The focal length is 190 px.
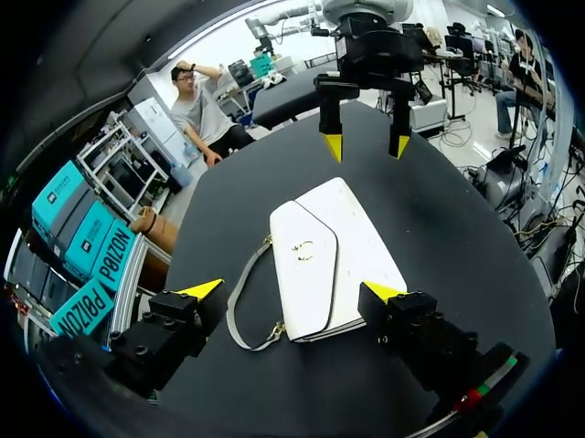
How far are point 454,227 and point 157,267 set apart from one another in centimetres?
151.2

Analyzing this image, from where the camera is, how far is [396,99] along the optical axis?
0.19 m

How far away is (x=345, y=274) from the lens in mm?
191

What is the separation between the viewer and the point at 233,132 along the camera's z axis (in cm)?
138.1

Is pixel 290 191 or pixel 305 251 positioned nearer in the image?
pixel 305 251

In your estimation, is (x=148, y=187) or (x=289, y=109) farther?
(x=148, y=187)

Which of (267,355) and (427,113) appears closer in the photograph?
(267,355)

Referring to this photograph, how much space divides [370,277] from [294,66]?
4987mm

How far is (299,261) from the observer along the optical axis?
0.23m

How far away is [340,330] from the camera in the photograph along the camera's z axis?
0.580 ft

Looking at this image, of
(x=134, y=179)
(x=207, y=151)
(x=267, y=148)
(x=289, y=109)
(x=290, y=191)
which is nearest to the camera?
(x=290, y=191)

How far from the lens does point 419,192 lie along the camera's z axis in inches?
10.64

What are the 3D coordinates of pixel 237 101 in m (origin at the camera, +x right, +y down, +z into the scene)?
(-1.336, -2.826, 3.976)

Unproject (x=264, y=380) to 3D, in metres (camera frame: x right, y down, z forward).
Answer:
(-0.037, 0.218, 0.189)

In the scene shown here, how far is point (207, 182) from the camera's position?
0.66 metres

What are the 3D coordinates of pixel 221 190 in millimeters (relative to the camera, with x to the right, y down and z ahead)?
(-215, -84, 562)

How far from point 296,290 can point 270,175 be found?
1.135ft

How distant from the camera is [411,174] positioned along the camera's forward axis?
11.74 inches

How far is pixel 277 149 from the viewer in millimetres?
571

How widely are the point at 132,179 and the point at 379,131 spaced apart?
137.76 inches

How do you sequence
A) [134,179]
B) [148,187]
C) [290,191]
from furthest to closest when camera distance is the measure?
[148,187], [134,179], [290,191]

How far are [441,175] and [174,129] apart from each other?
16.750ft

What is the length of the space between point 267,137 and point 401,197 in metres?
0.55
